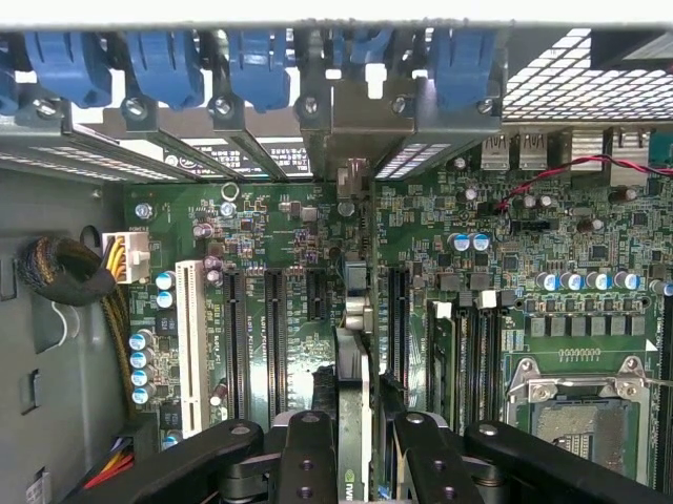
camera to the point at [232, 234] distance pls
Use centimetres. approx. 20.6 cm
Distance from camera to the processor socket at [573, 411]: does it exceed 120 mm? yes
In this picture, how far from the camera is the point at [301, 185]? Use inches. approx. 8.1 in
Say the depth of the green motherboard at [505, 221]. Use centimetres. approx. 20.7 cm
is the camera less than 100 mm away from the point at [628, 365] no
